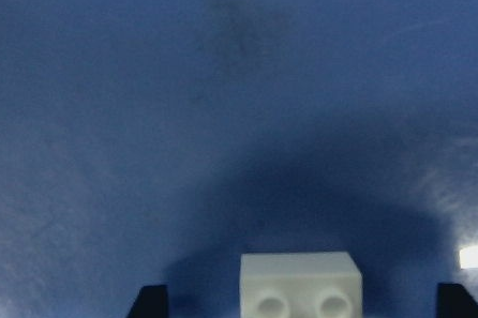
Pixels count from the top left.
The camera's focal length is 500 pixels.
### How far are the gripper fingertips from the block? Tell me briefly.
It measures 0.033 meters.

